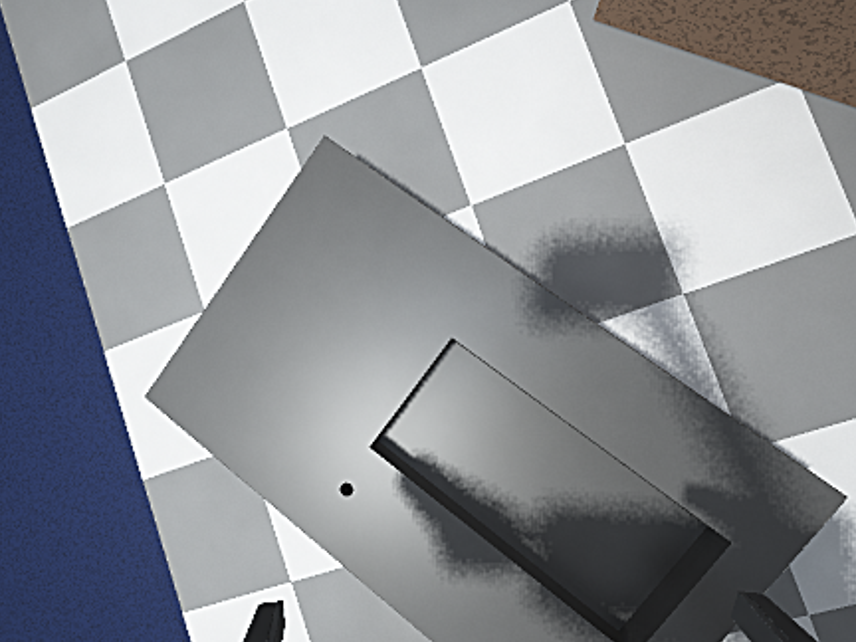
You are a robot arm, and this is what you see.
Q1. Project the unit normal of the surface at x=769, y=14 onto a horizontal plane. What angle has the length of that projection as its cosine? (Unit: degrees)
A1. 0°

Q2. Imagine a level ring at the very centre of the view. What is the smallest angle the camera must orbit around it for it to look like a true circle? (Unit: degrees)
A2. 8°

